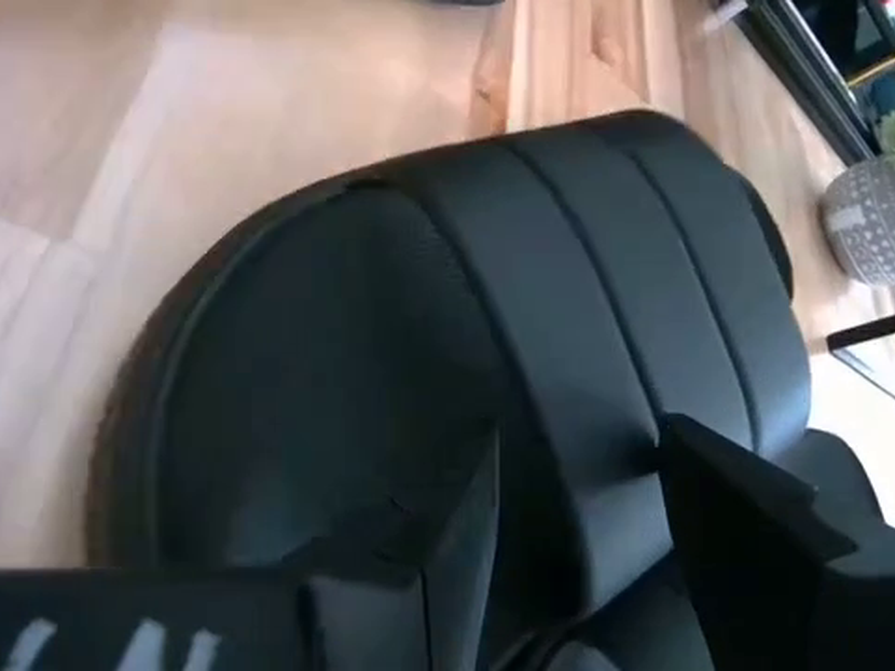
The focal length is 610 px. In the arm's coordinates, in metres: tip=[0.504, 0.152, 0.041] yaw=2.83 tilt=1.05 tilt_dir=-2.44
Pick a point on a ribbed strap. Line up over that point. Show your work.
Ribbed strap: pixel (614, 301)
Where the gripper would land: (590, 439)
Error right in the picture: about -0.005 m (measured parallel to the ground, though from here the point appears right of the landing spot)
Error up in the picture: about 0.022 m
Picture right, in the arm's axes = (cos(yaw), sin(yaw)) = (cos(2.83), sin(2.83)) = (-0.952, 0.307)
Picture up, in the arm's axes = (-sin(yaw), cos(yaw)) = (-0.307, -0.952)
Move = error right * picture right + error up * picture up = -0.005 * (-0.952, 0.307) + 0.022 * (-0.307, -0.952) = (-0.002, -0.022) m
Goal = tip + move = (0.504, 0.152) + (-0.002, -0.022) = (0.502, 0.130) m
Length of the move = sqrt((-0.002)^2 + (-0.022)^2) = 0.022 m
Lined up before the move (within 0.02 m)? 0.022 >= 0.02, so no
